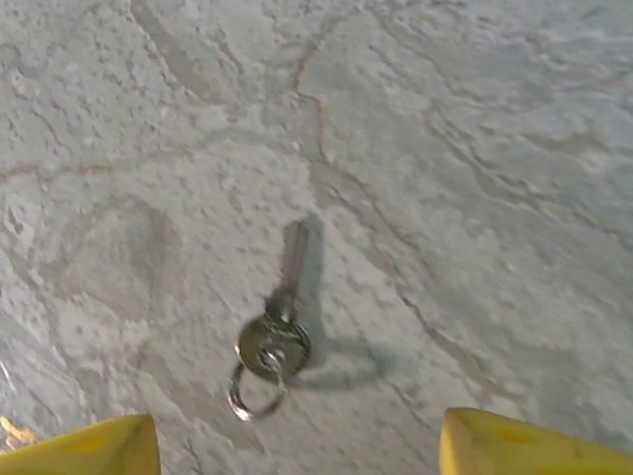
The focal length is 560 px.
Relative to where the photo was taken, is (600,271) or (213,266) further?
(213,266)

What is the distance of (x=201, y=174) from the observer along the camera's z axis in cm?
12.4

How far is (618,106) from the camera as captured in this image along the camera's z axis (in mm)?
102

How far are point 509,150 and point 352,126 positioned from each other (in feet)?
0.101

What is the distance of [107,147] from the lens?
131 millimetres

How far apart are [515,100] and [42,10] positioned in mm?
113

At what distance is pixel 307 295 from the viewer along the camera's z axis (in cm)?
11.9

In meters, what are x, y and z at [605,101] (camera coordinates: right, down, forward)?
(0.052, -0.025, 0.102)

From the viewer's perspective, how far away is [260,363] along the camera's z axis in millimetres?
121

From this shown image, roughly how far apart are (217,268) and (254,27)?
53mm

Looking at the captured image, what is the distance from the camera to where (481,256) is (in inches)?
4.31

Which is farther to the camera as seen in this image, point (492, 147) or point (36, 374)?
point (36, 374)

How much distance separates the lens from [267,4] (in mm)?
118

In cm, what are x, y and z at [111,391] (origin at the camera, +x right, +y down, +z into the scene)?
(-5.0, 3.8, 13.4)

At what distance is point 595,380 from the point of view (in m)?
0.105

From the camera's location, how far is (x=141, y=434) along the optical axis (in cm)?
8.5

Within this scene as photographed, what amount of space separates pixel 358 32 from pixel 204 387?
0.085 metres

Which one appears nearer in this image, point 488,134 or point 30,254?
point 488,134

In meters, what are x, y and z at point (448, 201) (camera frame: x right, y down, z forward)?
(0.026, -0.007, 0.110)

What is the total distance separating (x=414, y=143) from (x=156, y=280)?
66 millimetres
